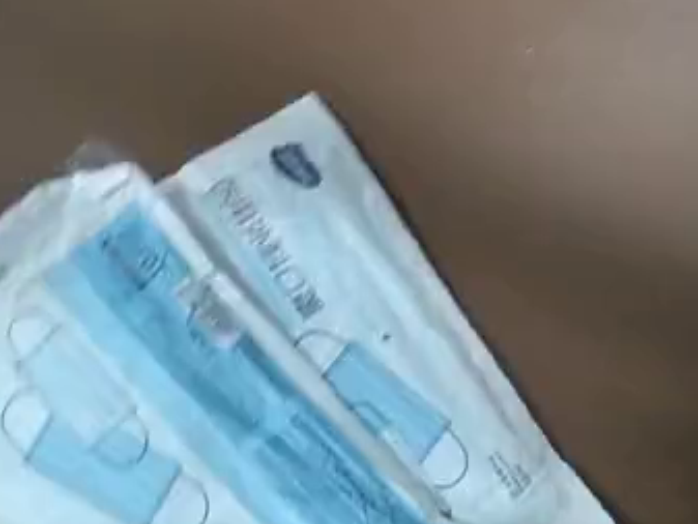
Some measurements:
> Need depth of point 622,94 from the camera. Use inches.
roughly 16.9 in
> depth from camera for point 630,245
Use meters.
roughly 0.405 m
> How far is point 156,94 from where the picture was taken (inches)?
roughly 15.0 in
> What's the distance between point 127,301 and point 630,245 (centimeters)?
roughly 24.6 cm
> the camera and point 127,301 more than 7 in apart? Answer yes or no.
yes
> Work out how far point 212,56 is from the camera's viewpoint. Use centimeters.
roughly 39.2 cm
